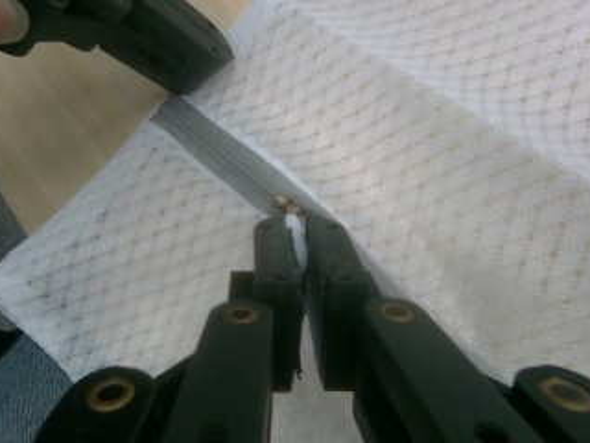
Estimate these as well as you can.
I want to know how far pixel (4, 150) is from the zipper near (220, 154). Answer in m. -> 0.100 metres
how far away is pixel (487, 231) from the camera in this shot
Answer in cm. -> 12.6 centimetres
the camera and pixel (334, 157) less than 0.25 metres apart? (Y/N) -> Y
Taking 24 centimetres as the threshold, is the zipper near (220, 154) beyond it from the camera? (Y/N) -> N
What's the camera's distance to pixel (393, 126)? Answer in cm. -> 13.7 centimetres
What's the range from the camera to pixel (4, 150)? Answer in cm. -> 16.1 centimetres
